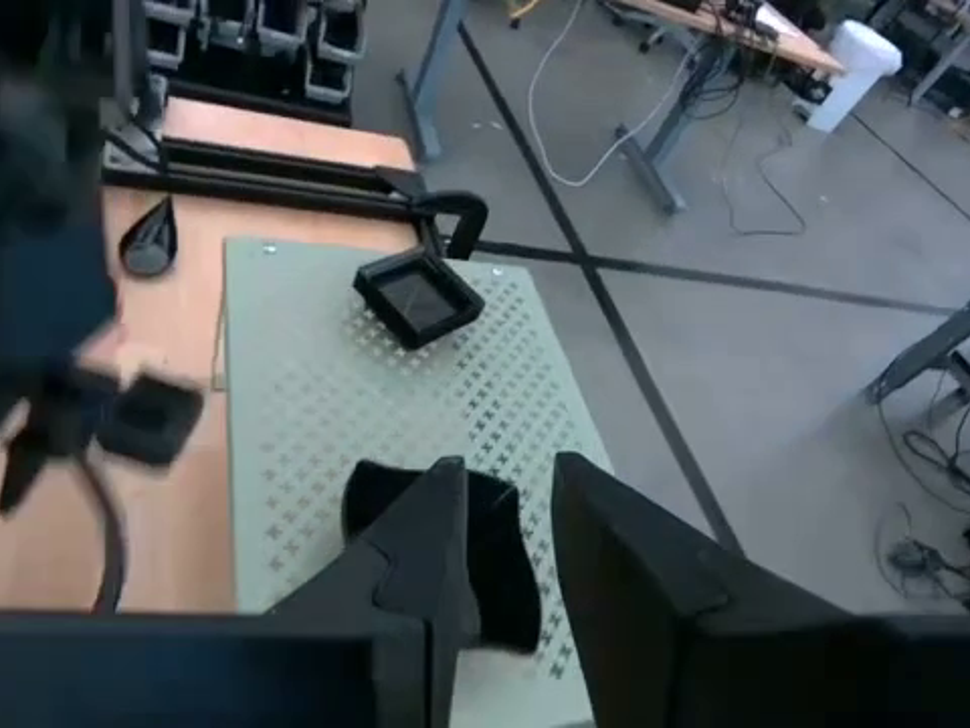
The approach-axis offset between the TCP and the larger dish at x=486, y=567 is 171 mm.
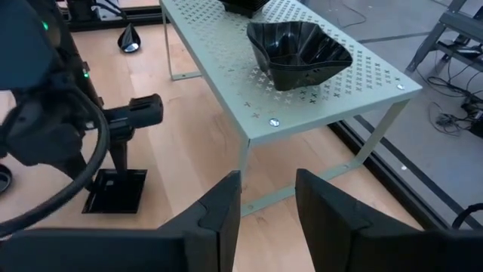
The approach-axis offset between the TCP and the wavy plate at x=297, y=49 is 208 mm.
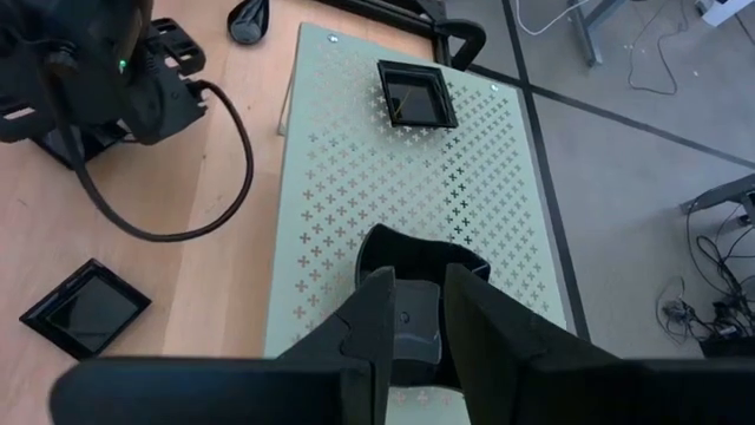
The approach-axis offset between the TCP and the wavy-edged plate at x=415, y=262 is 128 mm.
